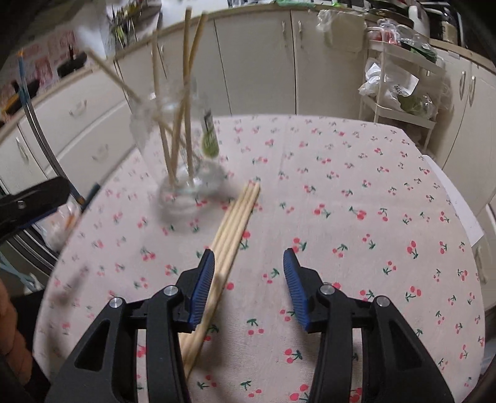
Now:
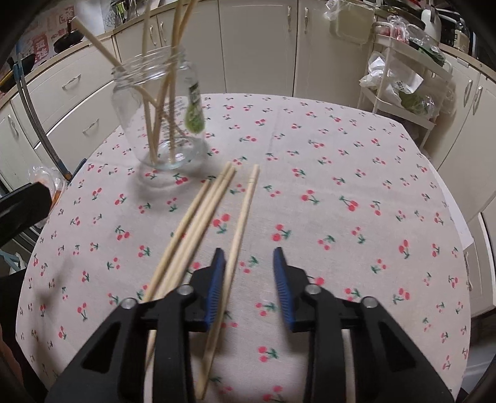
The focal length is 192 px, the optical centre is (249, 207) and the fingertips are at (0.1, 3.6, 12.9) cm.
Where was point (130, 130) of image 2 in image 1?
[147, 157]
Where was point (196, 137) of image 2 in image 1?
[212, 162]
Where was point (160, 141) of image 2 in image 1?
[178, 167]
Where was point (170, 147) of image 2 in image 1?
[189, 173]
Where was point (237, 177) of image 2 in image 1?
[254, 197]
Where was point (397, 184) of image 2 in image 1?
[401, 190]
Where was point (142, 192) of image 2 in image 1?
[164, 215]
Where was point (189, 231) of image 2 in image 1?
[215, 250]
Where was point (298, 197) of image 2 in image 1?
[311, 212]
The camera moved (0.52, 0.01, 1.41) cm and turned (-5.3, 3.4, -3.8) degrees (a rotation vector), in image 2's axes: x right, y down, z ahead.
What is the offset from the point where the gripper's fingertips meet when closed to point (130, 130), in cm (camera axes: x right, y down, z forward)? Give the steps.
Match in image 1: (147, 157)
Lens distortion: too large to triangulate
Depth by eye ≈ 13.4 cm
Right of the camera ≈ -10.5 cm
Down from the camera ≈ -6.9 cm
Offset = (right, down, depth) - fingertips = (-10.5, -6.9, 13.4) - (0.1, 3.6, 12.9) = (-10.6, -10.5, 0.5) cm
Between the fingers? no
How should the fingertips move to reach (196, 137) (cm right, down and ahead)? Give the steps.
Match in image 1: (212, 162)
Lens distortion: small
Without the rotation = (212, 162) rotated by (5.3, -3.4, 3.8) degrees = (203, 139)
Shift in x = 203 - 196 = 7 px, too small to triangulate
Depth by eye ≈ 17.0 cm
Right of the camera ≈ -5.1 cm
Down from the camera ≈ -6.7 cm
Offset = (right, down, depth) - fingertips = (-5.1, -6.7, 17.0) - (0.1, 3.6, 12.9) = (-5.2, -10.3, 4.1) cm
Between the fingers? no
